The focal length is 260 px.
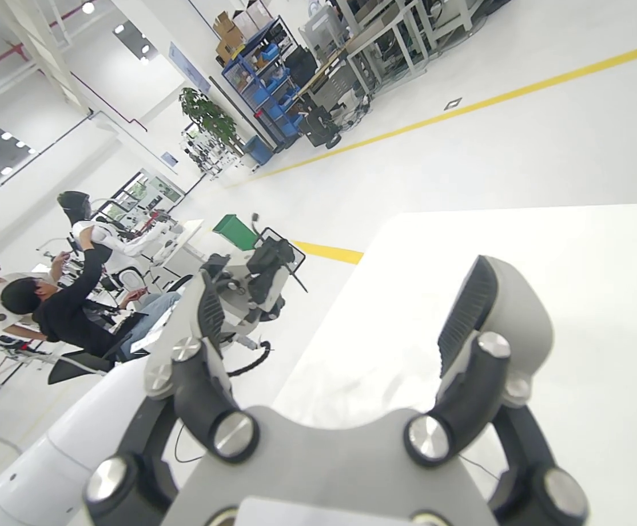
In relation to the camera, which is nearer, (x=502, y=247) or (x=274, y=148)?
(x=502, y=247)

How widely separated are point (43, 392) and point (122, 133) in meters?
5.045

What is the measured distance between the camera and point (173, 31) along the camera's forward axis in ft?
12.887

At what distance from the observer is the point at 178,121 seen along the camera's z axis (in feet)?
19.592

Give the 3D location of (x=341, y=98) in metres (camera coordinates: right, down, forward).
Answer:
(0.378, -2.581, 3.868)

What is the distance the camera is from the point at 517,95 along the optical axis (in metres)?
1.629

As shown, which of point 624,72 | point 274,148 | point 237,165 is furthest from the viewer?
point 237,165

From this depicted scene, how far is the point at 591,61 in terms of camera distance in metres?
1.381

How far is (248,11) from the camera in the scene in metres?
3.950

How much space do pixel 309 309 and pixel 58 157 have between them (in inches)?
268.09

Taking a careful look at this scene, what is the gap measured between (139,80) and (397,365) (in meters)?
7.698

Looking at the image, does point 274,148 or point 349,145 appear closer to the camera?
point 349,145

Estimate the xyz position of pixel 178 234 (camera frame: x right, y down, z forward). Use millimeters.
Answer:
(-1409, -292, 2673)

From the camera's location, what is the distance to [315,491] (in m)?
0.052

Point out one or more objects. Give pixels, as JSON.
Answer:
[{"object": "zip tie", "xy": [295, 279]}]

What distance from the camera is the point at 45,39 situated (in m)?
4.442

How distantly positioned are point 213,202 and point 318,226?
13.241 ft

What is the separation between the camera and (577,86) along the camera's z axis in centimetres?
134.2
